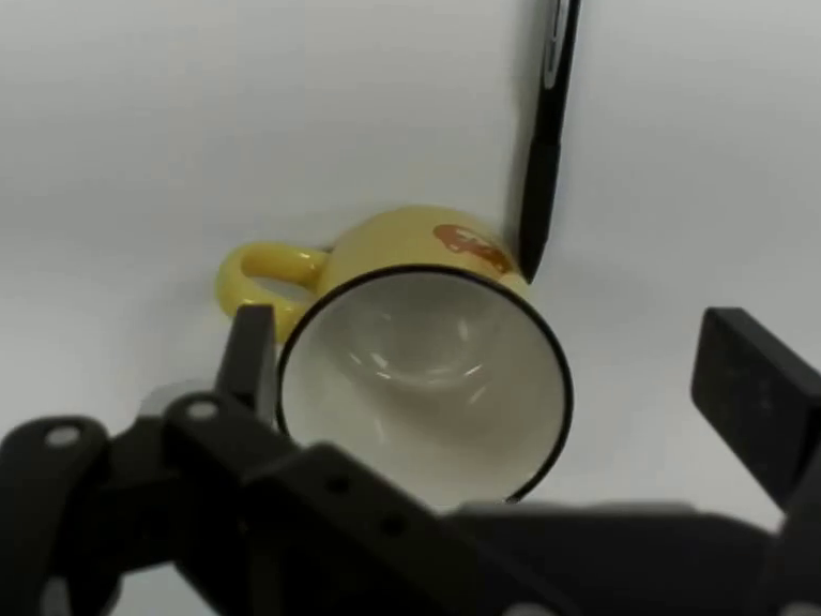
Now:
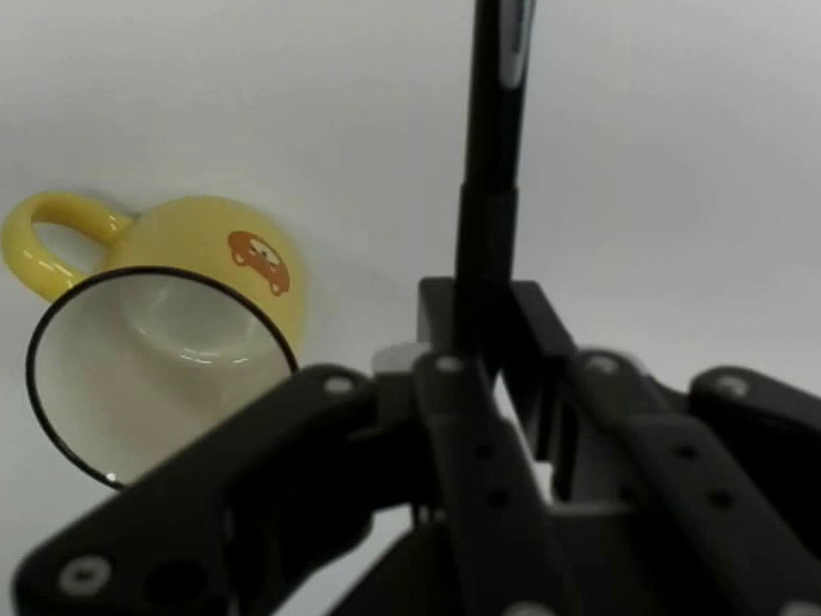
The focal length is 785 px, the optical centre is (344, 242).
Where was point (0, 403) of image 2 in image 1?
hidden
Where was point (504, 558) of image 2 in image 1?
on the gripper
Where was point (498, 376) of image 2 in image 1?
moved
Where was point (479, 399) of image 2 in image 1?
on the gripper
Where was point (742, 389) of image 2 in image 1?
on the gripper
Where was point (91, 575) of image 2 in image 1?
on the gripper
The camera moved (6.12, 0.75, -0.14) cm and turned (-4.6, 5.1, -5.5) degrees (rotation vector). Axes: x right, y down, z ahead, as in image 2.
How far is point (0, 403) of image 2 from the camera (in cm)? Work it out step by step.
Match in image 1: hidden, so can't triangulate
Depth ~ 37.9 cm
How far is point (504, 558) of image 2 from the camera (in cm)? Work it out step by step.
Match in image 1: it moves with the camera, so can't triangulate
Depth ~ 7.7 cm
